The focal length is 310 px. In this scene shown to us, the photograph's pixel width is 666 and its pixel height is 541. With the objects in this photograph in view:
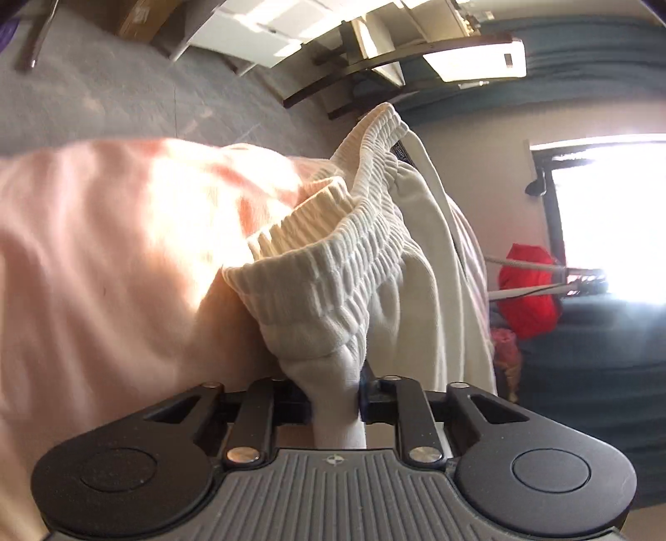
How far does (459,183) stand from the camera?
1.53 meters

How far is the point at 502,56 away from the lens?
2.347 feet

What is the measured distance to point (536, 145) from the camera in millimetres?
1258

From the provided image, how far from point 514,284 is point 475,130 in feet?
2.93

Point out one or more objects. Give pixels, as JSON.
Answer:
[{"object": "white garment", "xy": [400, 266]}]

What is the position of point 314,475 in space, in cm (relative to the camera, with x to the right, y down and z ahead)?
(-0.4, 3.7, 5.5)

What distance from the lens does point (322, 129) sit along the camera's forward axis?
1.33 meters

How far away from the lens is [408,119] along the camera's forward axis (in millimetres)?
1550

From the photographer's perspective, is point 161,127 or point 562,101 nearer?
point 161,127

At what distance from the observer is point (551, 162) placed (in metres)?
1.29

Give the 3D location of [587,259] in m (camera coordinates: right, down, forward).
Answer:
(1.397, -0.172, 1.298)

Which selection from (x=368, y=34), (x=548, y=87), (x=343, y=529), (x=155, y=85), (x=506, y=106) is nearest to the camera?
(x=343, y=529)

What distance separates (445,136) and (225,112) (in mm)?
1194

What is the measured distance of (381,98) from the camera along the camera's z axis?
1221 millimetres

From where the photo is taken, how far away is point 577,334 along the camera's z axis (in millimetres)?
1228

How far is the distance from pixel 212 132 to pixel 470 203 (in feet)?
4.30

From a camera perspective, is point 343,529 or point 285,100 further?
point 285,100

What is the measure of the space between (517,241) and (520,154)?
0.48 m
